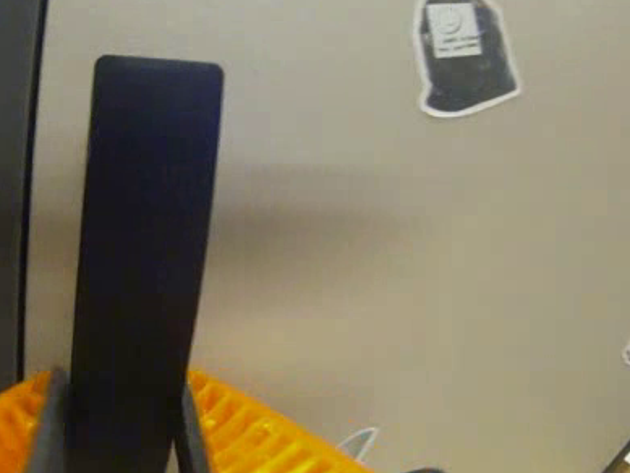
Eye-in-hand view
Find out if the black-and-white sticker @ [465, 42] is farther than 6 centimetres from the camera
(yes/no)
yes

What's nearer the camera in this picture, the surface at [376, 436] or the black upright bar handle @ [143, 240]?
the black upright bar handle @ [143, 240]

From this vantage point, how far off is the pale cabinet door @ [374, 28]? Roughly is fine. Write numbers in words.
fourteen centimetres

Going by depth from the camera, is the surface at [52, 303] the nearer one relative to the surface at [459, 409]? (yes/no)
yes

